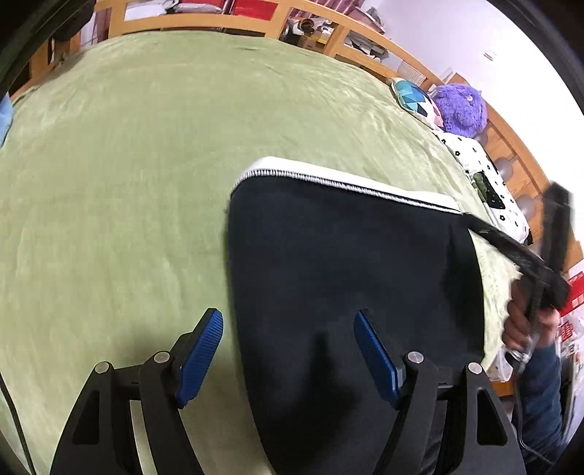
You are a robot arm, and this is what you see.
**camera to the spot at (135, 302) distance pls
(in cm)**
14.9 centimetres.

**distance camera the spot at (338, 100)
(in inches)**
18.3 inches.

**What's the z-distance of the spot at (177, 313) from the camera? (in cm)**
16.0 centimetres.

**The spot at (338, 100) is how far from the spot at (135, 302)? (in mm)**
587 millimetres.

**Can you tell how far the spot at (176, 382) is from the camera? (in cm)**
6.1 centimetres.

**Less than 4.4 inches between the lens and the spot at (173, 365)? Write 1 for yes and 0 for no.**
1

